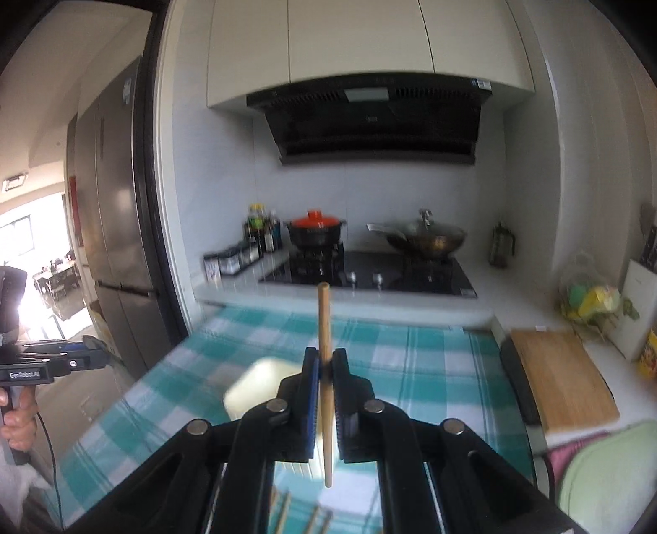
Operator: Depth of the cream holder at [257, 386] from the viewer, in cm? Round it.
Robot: 37 cm
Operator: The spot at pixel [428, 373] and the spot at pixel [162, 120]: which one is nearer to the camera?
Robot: the spot at pixel [428, 373]
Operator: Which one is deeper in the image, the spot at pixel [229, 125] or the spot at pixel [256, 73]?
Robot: the spot at pixel [229, 125]
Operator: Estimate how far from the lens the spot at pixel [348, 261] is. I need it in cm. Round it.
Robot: 108 cm
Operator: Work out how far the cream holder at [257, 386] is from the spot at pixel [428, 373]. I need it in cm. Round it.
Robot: 37 cm
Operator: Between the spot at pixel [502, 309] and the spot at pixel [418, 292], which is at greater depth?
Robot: the spot at pixel [418, 292]
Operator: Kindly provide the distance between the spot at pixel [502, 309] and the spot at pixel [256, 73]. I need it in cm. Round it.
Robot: 118 cm
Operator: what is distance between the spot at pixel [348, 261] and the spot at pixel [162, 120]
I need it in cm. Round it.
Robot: 92 cm
